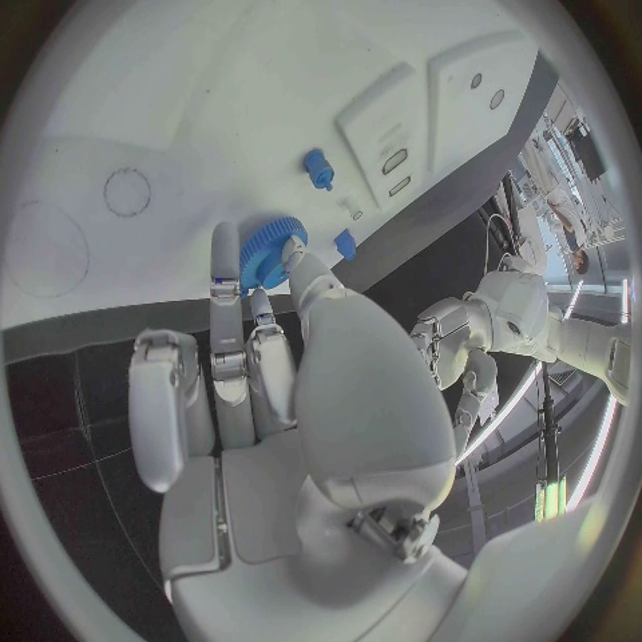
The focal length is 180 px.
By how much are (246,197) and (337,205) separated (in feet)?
0.284

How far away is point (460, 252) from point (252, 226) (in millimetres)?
720

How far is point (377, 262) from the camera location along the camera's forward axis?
406 millimetres

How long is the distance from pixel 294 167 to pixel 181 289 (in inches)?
4.78

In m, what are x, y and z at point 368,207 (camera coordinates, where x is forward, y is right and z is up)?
(0.178, 0.059, 0.098)

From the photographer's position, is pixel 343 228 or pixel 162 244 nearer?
pixel 162 244

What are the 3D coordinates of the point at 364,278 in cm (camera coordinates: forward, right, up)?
(48.6, 13.8, 9.2)

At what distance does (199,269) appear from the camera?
12.6 centimetres

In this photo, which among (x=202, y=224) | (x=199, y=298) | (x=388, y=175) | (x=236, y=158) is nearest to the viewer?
(x=236, y=158)

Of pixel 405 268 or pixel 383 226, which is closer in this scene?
pixel 383 226

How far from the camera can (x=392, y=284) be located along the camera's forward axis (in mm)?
669

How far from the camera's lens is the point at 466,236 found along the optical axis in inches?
19.27

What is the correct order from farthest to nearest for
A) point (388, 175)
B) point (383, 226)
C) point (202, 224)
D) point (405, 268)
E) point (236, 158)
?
point (405, 268), point (383, 226), point (388, 175), point (202, 224), point (236, 158)

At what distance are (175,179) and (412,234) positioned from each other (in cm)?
40.9

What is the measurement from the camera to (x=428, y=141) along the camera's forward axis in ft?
0.351

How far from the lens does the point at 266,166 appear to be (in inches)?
3.43

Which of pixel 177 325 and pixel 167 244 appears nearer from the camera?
pixel 167 244

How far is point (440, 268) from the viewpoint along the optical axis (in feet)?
1.862

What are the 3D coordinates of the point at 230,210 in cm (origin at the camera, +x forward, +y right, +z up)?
(10.0, -5.3, 5.6)

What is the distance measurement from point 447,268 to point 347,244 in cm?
59.0

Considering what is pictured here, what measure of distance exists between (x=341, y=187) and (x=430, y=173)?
4.64 inches

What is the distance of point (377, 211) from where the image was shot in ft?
0.639

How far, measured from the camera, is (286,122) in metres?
0.069
